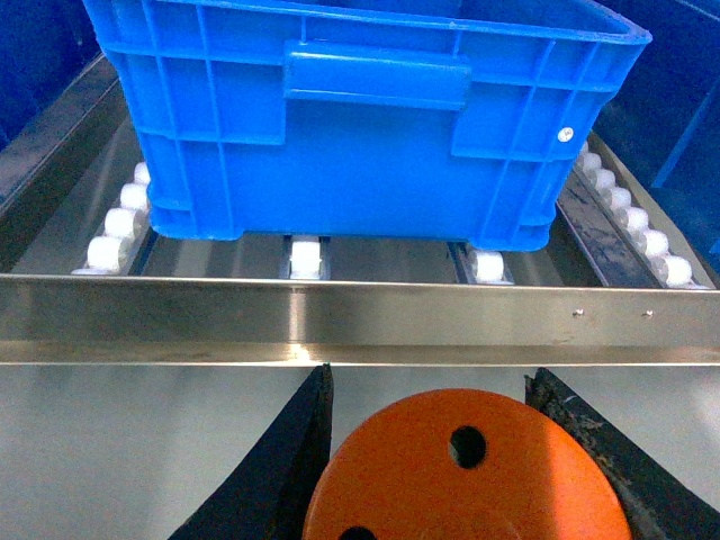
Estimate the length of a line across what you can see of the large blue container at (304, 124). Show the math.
True size ≈ 28.2 cm
Edges: (134, 124), (592, 124)
Apparent size = 592 - 134 = 458 px
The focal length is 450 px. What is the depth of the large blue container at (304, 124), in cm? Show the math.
Distance from the camera = focal length · true size / apparent size = 450 · 28.2 / 458 = 27.7 cm
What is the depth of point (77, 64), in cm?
51.3
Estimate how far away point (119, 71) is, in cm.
25.0
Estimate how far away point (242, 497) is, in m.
0.063
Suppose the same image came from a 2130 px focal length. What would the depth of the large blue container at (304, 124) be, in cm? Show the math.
Distance from the camera = focal length · true size / apparent size = 2130 · 28.2 / 458 = 131.1 cm
